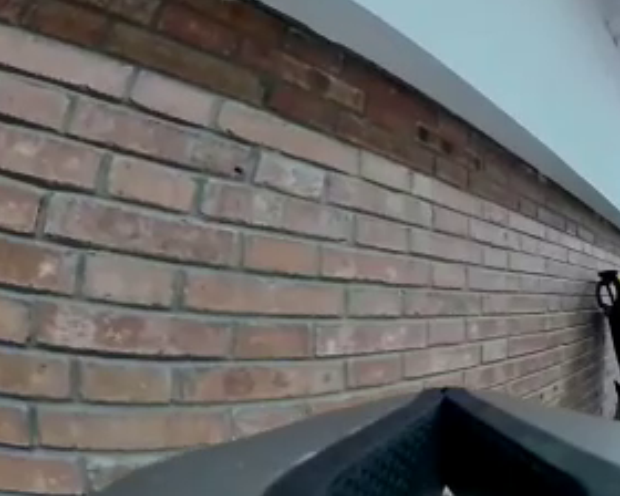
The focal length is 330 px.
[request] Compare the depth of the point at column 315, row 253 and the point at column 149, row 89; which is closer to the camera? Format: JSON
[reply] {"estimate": "point at column 149, row 89"}
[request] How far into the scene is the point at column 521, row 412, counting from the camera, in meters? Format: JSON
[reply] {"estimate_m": 0.079}
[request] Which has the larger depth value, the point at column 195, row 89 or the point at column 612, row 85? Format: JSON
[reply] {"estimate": "point at column 612, row 85"}
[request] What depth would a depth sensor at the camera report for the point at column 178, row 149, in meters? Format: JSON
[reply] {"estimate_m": 0.441}
